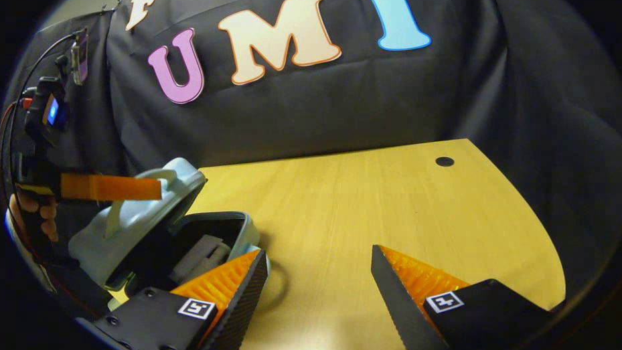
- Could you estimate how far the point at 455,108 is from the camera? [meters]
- about 0.583 m
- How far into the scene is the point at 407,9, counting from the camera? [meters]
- about 0.426 m
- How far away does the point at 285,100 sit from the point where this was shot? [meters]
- about 0.663 m
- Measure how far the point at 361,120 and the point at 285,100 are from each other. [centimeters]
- about 26.3 cm
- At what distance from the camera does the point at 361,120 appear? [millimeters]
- about 664 mm
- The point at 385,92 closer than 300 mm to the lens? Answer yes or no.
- no
